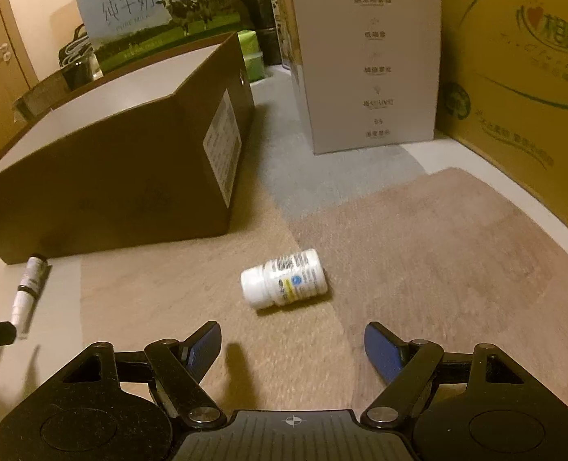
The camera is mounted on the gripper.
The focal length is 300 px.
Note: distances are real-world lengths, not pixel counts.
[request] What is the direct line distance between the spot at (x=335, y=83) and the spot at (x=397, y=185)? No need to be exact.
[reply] Somewhere around 10 centimetres.
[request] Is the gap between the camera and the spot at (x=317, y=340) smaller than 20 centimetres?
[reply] yes
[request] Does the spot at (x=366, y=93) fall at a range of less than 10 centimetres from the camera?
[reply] no
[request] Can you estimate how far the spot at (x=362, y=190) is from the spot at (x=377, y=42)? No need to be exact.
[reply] 13 centimetres
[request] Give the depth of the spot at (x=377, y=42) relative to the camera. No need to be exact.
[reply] Depth: 22 centimetres.
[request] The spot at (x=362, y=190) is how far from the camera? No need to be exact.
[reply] Close to 25 centimetres.
